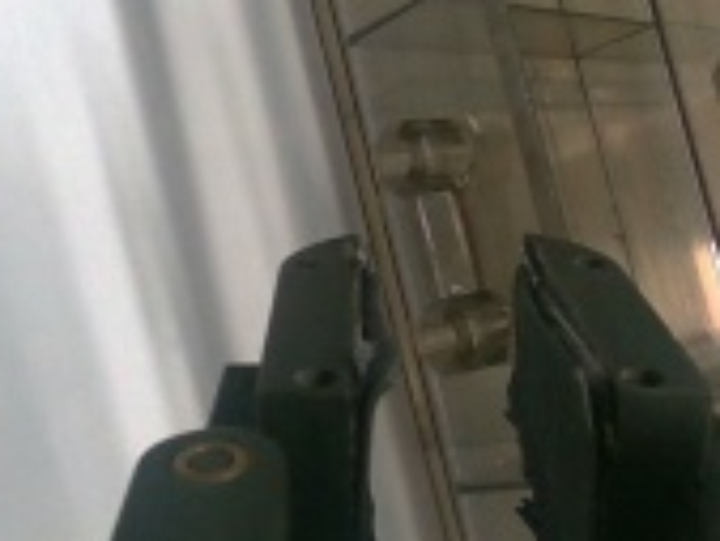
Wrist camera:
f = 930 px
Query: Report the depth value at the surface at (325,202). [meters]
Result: About 0.189 m
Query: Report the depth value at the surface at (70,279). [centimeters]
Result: About 15.1 cm
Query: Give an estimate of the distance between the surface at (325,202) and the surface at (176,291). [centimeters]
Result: About 4.0 cm
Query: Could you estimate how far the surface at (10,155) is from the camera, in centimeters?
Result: About 14.8 cm
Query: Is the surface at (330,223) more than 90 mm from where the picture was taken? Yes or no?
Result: Yes
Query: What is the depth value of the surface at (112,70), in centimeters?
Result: About 16.3 cm
